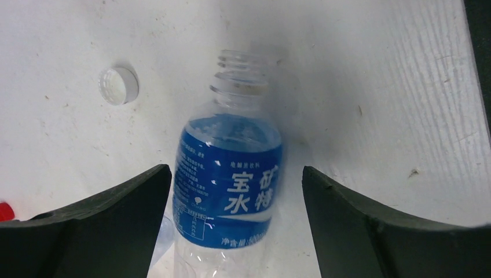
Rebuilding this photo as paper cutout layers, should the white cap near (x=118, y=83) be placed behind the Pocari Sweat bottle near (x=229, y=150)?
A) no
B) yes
B) yes
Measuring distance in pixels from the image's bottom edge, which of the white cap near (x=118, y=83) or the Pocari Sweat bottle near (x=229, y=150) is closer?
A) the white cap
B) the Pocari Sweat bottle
B) the Pocari Sweat bottle
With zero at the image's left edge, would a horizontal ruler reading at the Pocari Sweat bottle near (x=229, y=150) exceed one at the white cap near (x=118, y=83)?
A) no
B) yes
B) yes
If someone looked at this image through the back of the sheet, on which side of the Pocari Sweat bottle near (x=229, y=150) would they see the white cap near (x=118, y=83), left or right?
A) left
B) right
B) right
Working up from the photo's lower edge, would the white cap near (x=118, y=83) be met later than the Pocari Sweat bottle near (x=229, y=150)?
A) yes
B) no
A) yes
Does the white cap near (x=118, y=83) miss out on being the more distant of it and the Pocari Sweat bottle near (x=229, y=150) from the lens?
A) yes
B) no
B) no
